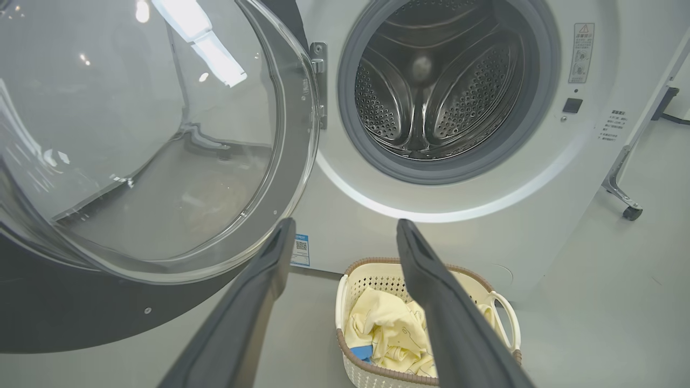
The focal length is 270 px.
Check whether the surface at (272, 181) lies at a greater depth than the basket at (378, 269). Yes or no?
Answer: no
